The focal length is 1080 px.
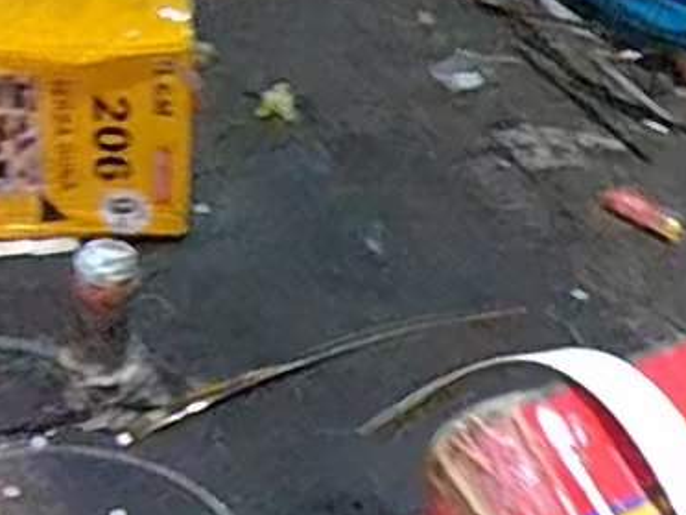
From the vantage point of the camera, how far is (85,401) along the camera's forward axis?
2.973ft

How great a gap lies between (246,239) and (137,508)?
0.971 feet

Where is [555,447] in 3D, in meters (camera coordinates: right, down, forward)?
(0.077, 0.069, 0.394)

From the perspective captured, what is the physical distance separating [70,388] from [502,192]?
1.792 ft

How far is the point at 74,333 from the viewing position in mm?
942

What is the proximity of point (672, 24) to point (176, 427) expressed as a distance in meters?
0.846

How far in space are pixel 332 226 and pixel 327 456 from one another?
27.3 cm

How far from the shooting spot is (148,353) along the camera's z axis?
38.00 inches

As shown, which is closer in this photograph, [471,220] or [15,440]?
[15,440]

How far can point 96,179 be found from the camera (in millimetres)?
993

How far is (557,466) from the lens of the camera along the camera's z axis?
0.391m

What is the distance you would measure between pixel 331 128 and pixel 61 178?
31.4cm

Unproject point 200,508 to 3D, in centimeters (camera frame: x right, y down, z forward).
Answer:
(-11.6, 20.3, 86.7)

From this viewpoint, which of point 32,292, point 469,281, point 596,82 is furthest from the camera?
point 596,82

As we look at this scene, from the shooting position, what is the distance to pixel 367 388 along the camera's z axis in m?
0.912

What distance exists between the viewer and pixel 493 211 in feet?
3.934

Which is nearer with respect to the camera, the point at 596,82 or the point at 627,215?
the point at 627,215

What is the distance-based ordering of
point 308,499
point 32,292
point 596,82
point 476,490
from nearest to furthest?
point 476,490
point 308,499
point 32,292
point 596,82

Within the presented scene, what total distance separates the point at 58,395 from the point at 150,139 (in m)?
0.243

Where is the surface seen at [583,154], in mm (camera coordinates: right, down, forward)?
(274, -118, 1249)

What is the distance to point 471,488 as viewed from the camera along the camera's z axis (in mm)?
391

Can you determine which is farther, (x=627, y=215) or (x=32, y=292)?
(x=627, y=215)

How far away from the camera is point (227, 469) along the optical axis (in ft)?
2.911
